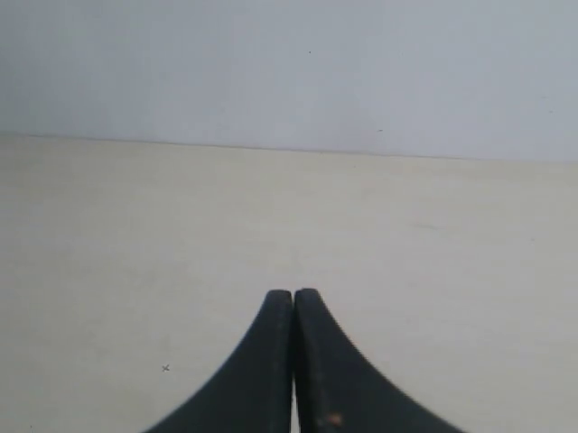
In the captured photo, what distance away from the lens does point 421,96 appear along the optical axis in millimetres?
595

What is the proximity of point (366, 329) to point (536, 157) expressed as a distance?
0.35m

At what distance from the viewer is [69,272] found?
60.7cm

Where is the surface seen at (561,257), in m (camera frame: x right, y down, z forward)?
(0.307, 0.065, 0.503)

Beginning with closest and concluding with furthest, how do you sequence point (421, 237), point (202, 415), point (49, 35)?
point (202, 415) < point (421, 237) < point (49, 35)

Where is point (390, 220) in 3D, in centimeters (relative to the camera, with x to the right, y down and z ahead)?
(13.5, 2.8, 58.4)

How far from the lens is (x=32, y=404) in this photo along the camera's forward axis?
0.47m

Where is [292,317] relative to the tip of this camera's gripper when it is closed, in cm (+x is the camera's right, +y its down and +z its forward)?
(-0.1, -0.7, -2.1)

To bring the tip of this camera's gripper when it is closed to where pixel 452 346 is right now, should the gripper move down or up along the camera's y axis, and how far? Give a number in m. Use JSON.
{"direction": "down", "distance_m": 0.114}

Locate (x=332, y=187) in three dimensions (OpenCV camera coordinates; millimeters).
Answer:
(66, -18, 648)

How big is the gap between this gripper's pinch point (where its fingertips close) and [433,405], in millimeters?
355

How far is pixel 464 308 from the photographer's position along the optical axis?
18.73 inches

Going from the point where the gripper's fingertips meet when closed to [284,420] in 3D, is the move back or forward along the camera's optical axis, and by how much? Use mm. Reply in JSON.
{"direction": "back", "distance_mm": 52}

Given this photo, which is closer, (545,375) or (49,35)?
(545,375)

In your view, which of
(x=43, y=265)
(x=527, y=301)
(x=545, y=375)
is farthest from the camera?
(x=43, y=265)

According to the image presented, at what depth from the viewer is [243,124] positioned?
722 millimetres

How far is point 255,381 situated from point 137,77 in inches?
28.16

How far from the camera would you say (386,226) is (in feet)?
1.89

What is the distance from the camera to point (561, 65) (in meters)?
0.52

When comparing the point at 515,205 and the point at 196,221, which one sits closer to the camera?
the point at 515,205

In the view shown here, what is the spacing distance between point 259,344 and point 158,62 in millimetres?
665

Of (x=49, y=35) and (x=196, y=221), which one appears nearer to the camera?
(x=196, y=221)

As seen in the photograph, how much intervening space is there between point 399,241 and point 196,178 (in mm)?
339

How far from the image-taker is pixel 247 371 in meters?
0.08

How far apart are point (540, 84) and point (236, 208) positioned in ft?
1.38

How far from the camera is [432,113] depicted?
0.61 metres

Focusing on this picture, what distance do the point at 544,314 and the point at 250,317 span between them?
1.011 feet
